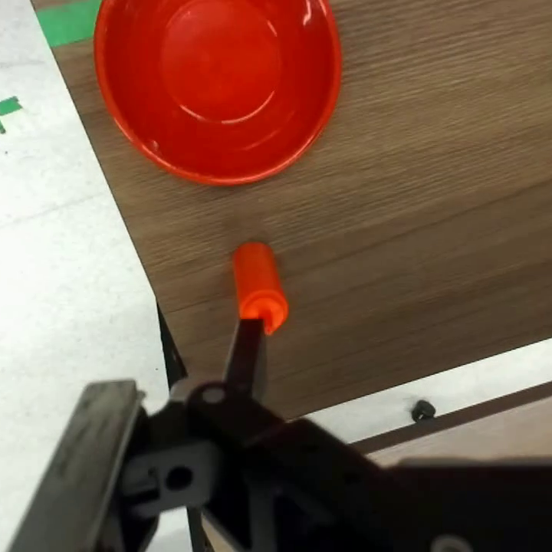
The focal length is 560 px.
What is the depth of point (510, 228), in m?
0.512
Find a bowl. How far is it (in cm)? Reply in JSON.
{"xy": [218, 67], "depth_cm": 41.2}
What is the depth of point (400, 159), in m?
0.467
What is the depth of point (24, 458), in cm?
131.2
